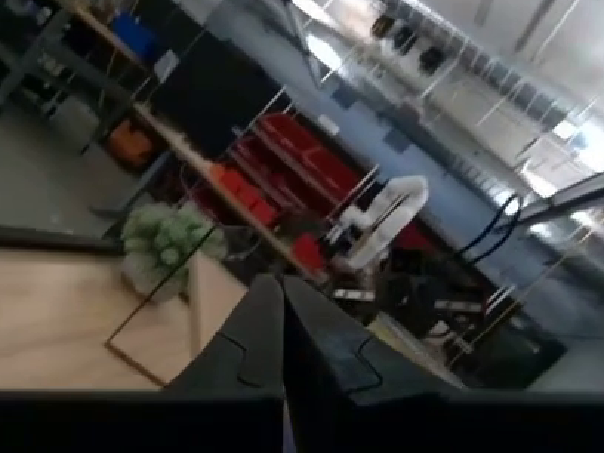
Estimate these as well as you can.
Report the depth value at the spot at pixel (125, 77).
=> 386 centimeters
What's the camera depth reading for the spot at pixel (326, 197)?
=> 389 centimeters
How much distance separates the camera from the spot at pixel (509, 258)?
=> 432 centimeters
